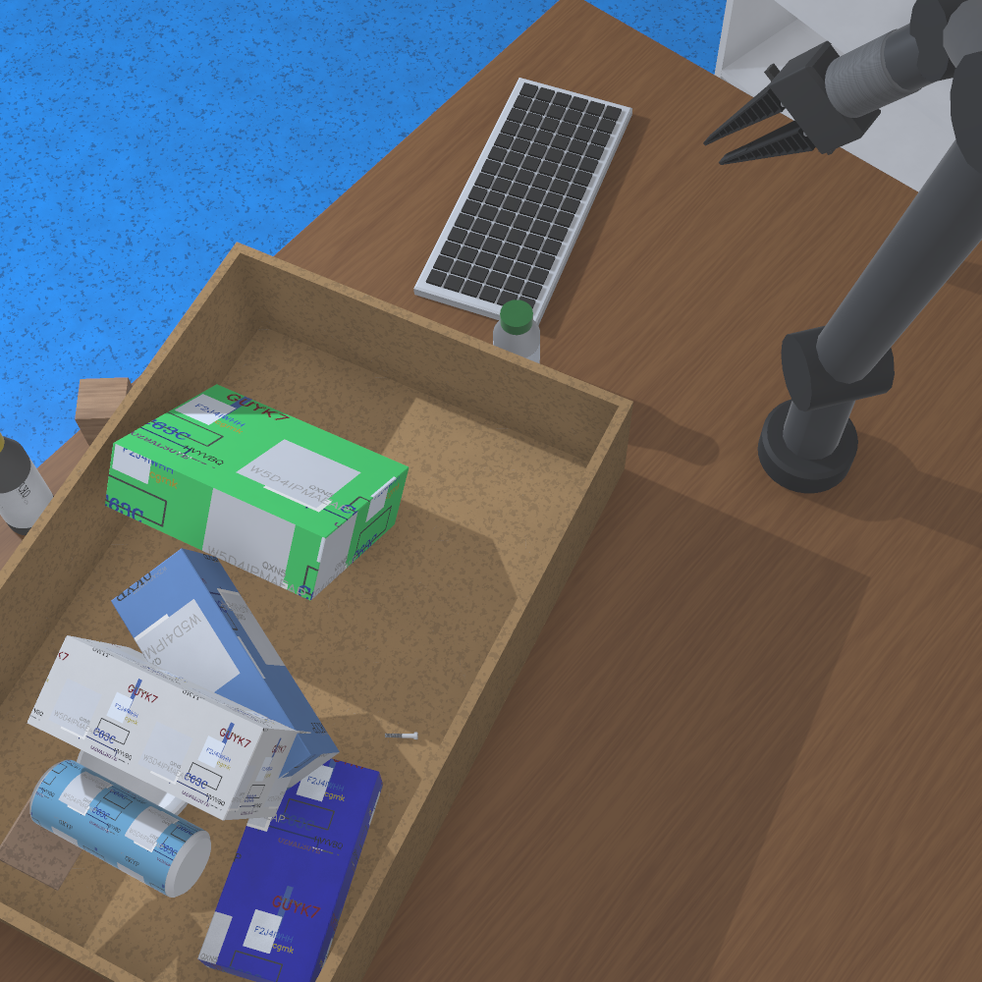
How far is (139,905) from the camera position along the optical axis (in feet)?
3.729

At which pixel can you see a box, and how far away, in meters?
(293, 878), 1.106 meters

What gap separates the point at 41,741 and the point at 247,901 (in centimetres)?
24.5

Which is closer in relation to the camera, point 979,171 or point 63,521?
point 979,171

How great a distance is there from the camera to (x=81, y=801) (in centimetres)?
104.5

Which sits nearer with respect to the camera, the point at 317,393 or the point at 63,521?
the point at 63,521

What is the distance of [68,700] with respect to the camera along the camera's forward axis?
3.406ft

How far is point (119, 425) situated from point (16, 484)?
0.105 m

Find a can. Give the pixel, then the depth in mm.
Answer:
[121,828], 1032 mm

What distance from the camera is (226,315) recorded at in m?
1.322

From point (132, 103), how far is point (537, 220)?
1621mm

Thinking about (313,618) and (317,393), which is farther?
(317,393)

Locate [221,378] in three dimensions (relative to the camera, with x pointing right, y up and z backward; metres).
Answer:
(-0.261, 0.109, -1.366)

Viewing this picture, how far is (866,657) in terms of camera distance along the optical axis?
1227mm

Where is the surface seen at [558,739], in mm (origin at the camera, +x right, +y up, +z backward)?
(57, -212, -1198)

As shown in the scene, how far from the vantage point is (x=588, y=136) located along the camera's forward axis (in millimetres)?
1489

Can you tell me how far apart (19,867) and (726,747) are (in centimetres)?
57.8

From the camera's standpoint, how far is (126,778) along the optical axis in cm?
118.2

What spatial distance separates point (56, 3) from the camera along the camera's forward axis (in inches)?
114.92
